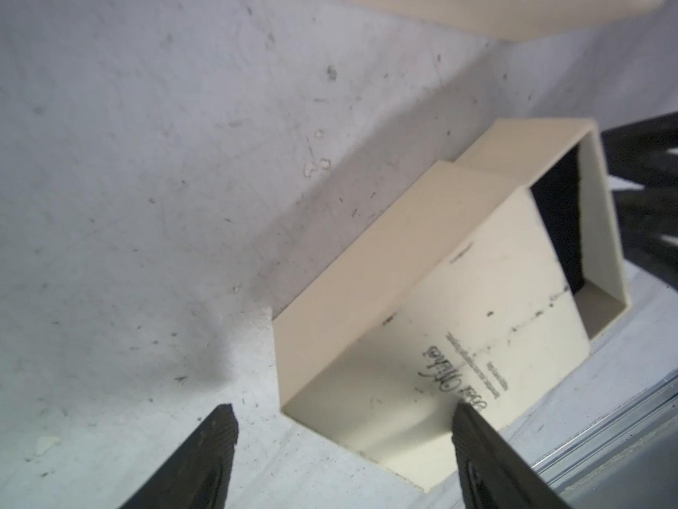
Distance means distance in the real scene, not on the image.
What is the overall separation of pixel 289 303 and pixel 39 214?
0.226 feet

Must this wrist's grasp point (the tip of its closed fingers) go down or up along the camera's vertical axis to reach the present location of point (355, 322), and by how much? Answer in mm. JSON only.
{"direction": "up", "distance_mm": 34}

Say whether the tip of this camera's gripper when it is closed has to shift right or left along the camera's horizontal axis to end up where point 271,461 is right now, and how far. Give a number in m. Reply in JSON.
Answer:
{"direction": "left", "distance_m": 0.029}

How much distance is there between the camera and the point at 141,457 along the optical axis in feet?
0.35

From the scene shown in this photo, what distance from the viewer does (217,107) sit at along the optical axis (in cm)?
7.0

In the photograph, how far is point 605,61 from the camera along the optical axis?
3.85 inches

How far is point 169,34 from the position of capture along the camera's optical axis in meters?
0.06

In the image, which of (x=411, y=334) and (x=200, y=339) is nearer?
(x=411, y=334)

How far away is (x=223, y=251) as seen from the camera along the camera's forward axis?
0.09 m

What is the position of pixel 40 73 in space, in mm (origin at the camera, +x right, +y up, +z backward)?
(-63, 36, -58)

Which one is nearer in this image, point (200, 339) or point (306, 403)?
point (306, 403)

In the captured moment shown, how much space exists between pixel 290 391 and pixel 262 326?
0.102 feet

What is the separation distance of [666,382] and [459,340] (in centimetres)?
27.4

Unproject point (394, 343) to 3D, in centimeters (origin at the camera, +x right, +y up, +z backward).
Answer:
(1.4, -2.1, -7.3)

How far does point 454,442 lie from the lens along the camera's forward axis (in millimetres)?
93

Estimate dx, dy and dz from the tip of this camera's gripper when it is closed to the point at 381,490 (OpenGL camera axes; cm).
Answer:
(2.6, -7.8, -7.1)

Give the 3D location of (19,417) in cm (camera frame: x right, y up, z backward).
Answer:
(-10.0, -4.7, -8.6)

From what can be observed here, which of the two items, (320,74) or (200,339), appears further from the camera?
(200,339)

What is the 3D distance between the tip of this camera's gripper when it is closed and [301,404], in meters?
0.03

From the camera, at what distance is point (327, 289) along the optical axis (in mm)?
89

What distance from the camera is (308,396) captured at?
0.237 feet

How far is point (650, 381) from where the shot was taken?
0.22m

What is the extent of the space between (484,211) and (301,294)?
0.195 ft

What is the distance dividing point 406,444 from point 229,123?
0.336 ft

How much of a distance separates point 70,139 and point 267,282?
59 mm
